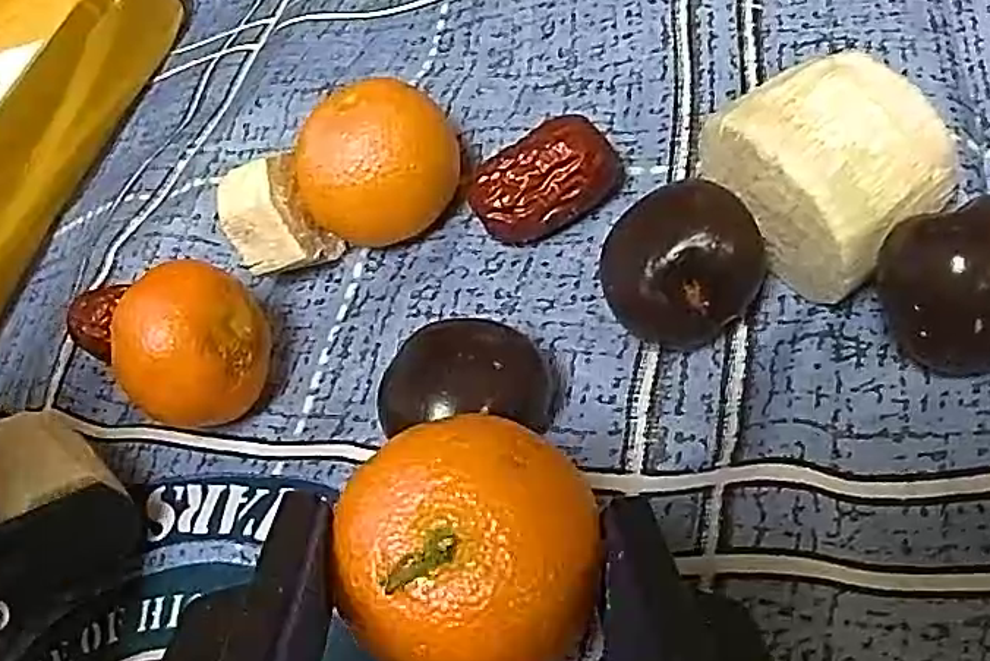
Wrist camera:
Prompt: teleop here, will the date at pixel (x=563, y=169) fit between the pads at 0.008 m open?
Response: no

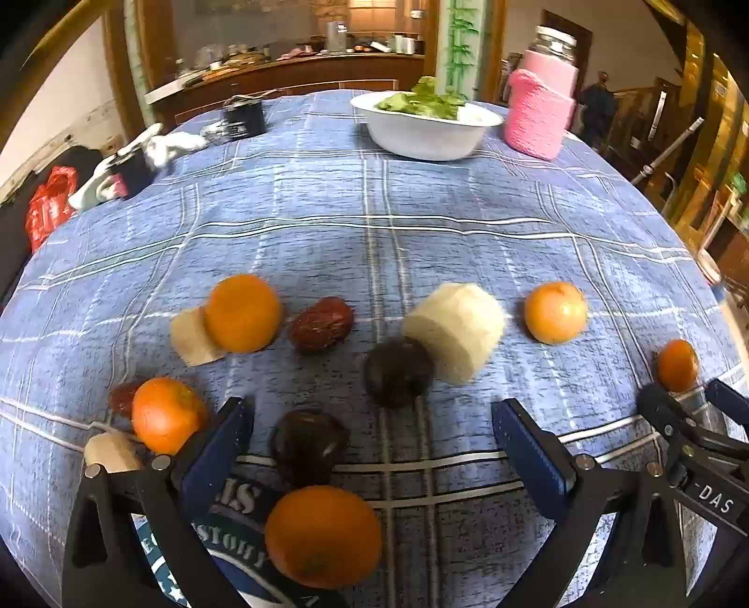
Prompt: teleop here, will the red date at pixel (x=321, y=326) fit between the pads at 0.04 m open?
Response: yes

